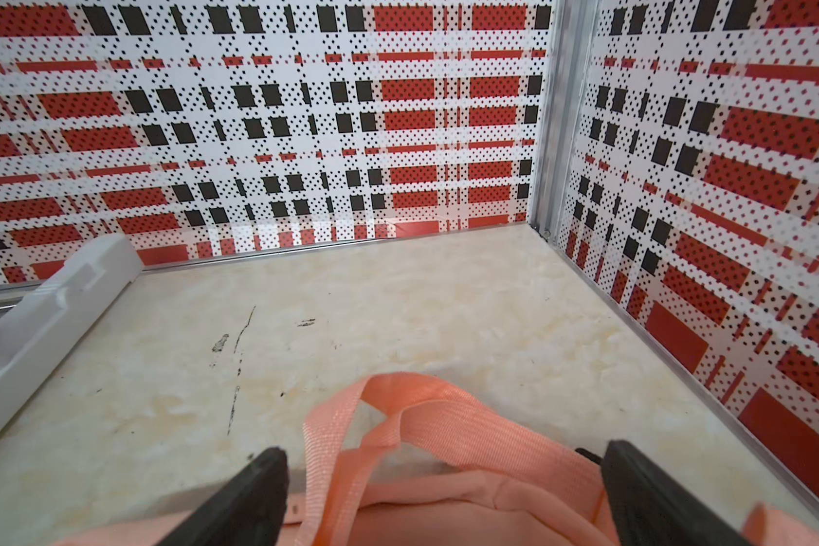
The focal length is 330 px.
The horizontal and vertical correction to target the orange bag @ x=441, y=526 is 0 in left and 4 in down.
